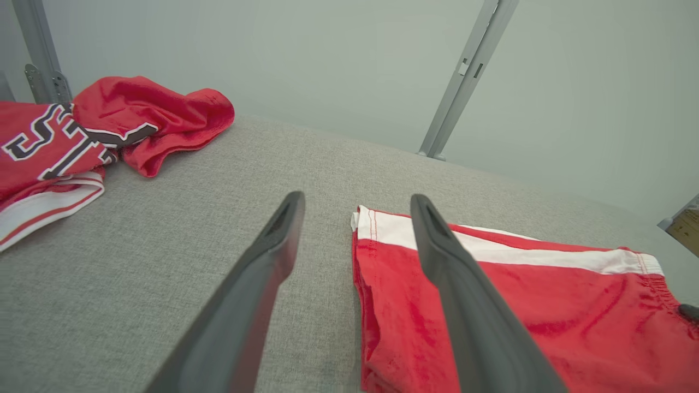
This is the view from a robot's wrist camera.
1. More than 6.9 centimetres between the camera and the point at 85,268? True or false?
True.
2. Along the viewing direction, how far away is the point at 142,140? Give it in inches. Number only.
9.4
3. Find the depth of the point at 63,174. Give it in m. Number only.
0.177
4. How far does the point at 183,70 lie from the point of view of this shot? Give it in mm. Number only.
524
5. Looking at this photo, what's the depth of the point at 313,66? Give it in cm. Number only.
54.5
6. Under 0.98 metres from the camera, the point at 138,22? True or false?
True.
